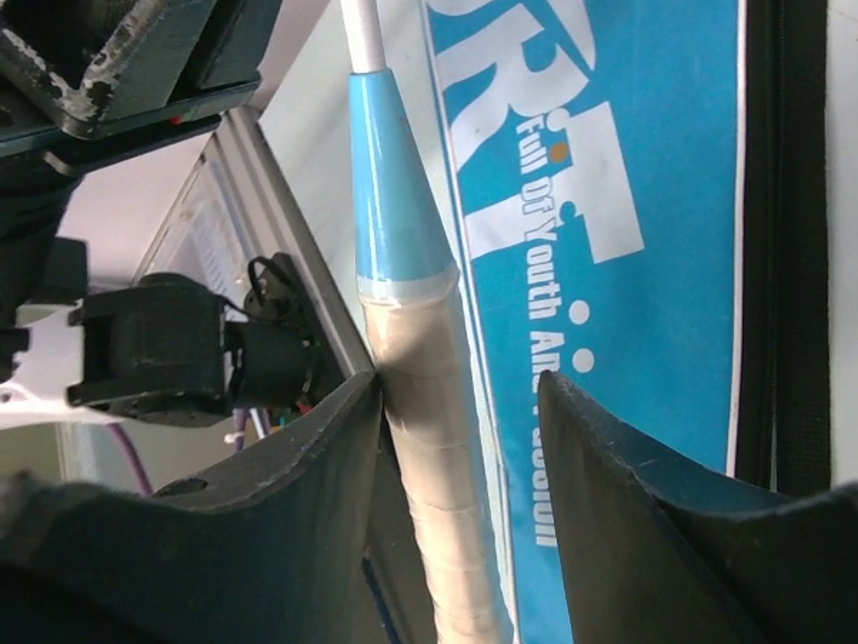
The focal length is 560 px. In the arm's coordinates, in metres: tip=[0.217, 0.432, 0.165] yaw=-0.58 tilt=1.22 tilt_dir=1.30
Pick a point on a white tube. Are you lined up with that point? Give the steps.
White tube: pixel (417, 336)
Spot straight below the gripper: (458, 382)
Gap right in the picture: about 0.006 m (measured parallel to the ground, though from here the point appears left of the landing spot)
Gap up in the picture: about 0.009 m
Picture right, in the arm's axes = (cos(yaw), sin(yaw)) = (cos(-0.58), sin(-0.58)) = (0.836, -0.548)
Picture up, in the arm's axes = (-sin(yaw), cos(yaw)) = (0.548, 0.836)
Move = gap right * picture right + gap up * picture up = 0.006 * (0.836, -0.548) + 0.009 * (0.548, 0.836) = (0.010, 0.004) m
Goal = tip + move = (0.217, 0.432) + (0.010, 0.004) = (0.227, 0.436) m
Length of the move = sqrt(0.010^2 + 0.004^2) = 0.011 m
Lined up (within 0.02 m)? 0.011 < 0.02, so yes
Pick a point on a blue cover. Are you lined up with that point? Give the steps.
Blue cover: pixel (591, 102)
Spot straight below the gripper: (458, 382)
Gap right in the picture: about -0.017 m (measured parallel to the ground, though from here the point appears right of the landing spot)
Gap up in the picture: about 0.157 m
Picture right, in the arm's axes = (cos(yaw), sin(yaw)) = (cos(-0.58), sin(-0.58)) = (0.836, -0.548)
Picture up, in the arm's axes = (-sin(yaw), cos(yaw)) = (0.548, 0.836)
Move = gap right * picture right + gap up * picture up = -0.017 * (0.836, -0.548) + 0.157 * (0.548, 0.836) = (0.072, 0.141) m
Goal = tip + move = (0.217, 0.432) + (0.072, 0.141) = (0.289, 0.573) m
Length of the move = sqrt(0.072^2 + 0.141^2) = 0.158 m
Lined up (within 0.02 m)? 0.158 >= 0.02, so no
